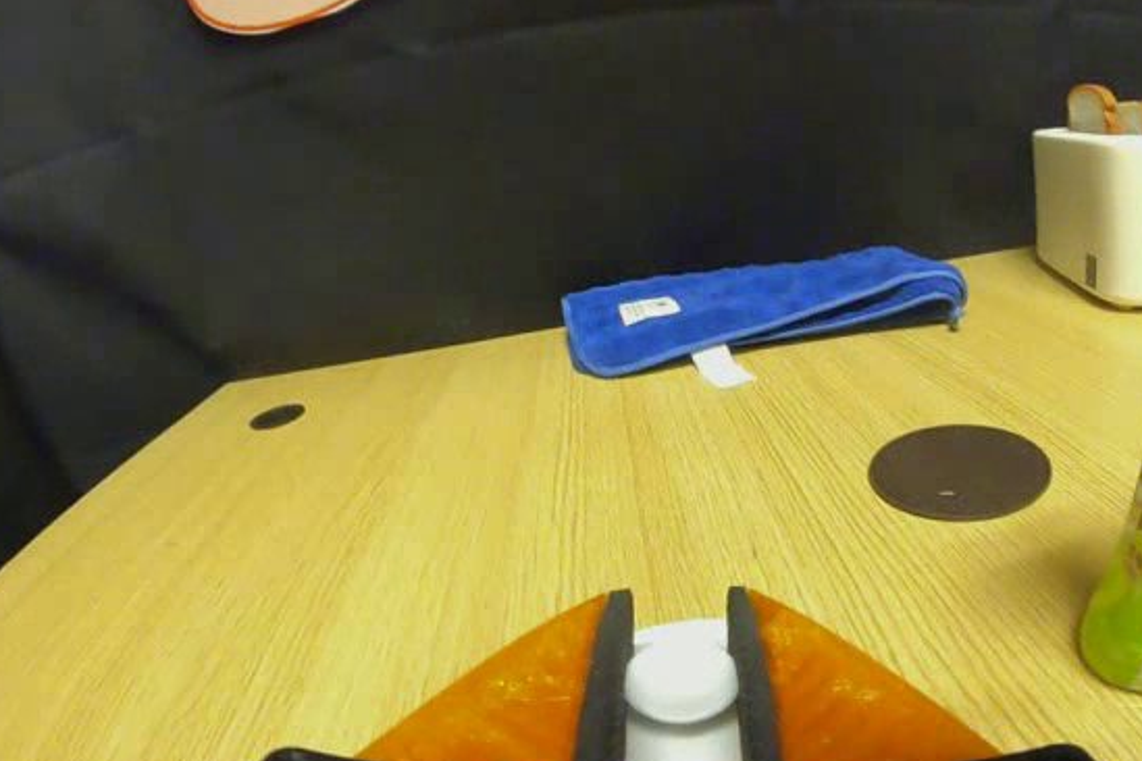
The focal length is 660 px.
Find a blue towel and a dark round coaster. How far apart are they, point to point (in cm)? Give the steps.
Blue towel: pixel (895, 285), depth ≈ 49.7 cm
Dark round coaster: pixel (962, 473), depth ≈ 29.0 cm
Gap across the image ≈ 11.8 cm
Depth gap = 49.7 - 29.0 = 20.7 cm
Total distance = sqrt(gap across the image^2 + depth gap^2) = sqrt(11.8^2 + 20.7^2) = 23.8 cm
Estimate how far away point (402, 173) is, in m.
0.52
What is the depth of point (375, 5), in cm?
45.2
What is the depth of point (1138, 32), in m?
0.53
